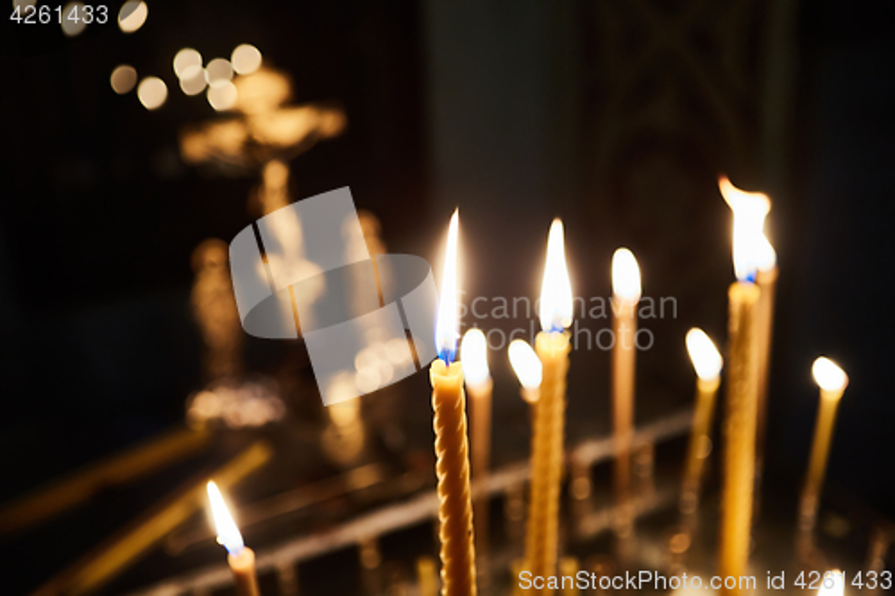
[request] how far away is the lit candle @ column 740, row 387 from the camera in this shot
Roughly is fine. Don't use digits.
[reply] twenty-four centimetres
[request] From end to end, how long is the candle flame @ column 448, row 299? Roughly is fine. Don't use digits.
[reply] four centimetres
[request] i need the depth for the candle flame @ column 448, row 299
Roughly is fine. Don't use digits.
[reply] twenty centimetres
[request] Camera distance of the blurred candle in foreground @ column 550, row 412? Roughly is fine. Don't use digits.
[reply] twenty-two centimetres
